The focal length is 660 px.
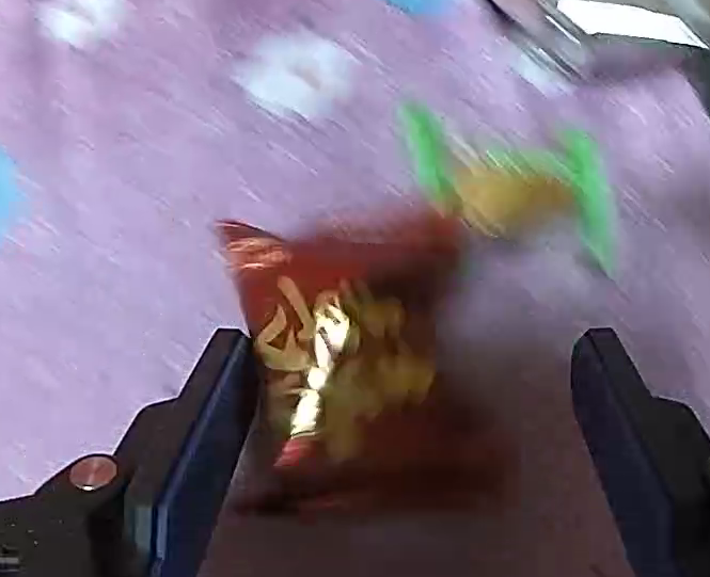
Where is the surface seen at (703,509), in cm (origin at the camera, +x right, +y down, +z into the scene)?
(4.2, 3.0, 7.1)

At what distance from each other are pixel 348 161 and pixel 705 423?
0.376ft

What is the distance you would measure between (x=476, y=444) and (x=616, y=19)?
111 mm

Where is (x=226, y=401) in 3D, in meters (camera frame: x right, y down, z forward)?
(-0.021, 0.019, 0.107)

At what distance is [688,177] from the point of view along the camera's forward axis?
0.169 metres

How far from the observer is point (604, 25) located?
149 millimetres

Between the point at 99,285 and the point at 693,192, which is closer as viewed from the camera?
the point at 99,285

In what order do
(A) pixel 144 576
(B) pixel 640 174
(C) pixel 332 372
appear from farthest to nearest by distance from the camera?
1. (B) pixel 640 174
2. (C) pixel 332 372
3. (A) pixel 144 576

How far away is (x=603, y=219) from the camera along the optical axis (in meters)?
0.162

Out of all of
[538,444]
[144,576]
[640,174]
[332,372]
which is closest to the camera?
[144,576]

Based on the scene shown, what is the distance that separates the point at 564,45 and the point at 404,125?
0.157ft

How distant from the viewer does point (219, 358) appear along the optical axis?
112mm

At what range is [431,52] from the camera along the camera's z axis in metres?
0.165

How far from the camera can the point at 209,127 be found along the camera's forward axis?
0.151 m

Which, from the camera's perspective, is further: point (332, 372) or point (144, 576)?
point (332, 372)

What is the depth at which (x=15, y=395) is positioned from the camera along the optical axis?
12.9cm

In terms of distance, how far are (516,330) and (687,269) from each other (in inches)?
2.14

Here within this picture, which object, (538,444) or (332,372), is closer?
(332,372)

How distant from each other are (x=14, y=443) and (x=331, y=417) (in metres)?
0.070

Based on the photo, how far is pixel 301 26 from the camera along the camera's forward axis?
0.160 m

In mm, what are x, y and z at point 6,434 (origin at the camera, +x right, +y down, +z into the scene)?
(-76, 35, 127)

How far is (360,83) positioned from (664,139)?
0.089m

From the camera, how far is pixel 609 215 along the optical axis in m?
0.162
